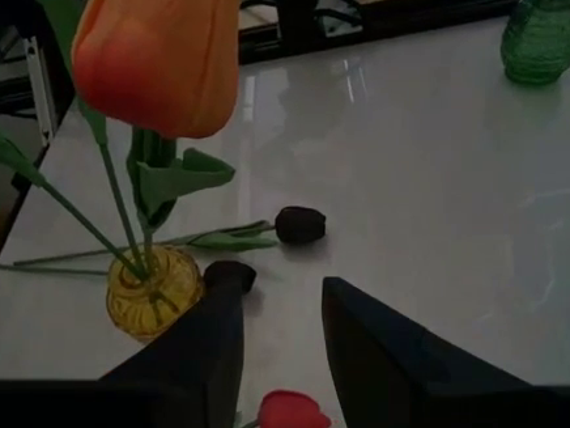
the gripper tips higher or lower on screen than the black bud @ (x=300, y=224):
lower
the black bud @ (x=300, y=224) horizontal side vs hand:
right
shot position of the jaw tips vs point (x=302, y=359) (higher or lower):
higher
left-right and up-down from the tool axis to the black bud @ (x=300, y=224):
right by 0.037 m; down by 0.080 m
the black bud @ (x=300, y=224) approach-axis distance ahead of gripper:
0.256 m
